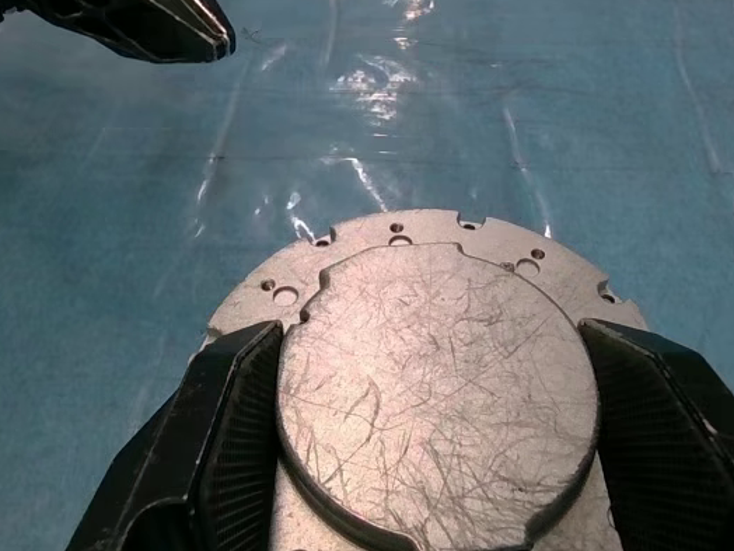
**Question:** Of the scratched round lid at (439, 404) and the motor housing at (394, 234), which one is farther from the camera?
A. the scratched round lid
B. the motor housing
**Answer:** B

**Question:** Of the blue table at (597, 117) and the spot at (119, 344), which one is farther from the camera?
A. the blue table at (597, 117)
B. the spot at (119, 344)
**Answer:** A

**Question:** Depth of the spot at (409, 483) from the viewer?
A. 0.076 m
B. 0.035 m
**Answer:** A

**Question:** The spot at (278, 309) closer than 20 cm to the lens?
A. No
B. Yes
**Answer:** B

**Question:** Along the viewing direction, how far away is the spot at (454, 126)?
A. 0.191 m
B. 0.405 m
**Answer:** A

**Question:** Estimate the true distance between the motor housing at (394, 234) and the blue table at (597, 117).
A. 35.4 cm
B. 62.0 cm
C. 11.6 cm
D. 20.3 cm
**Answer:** C

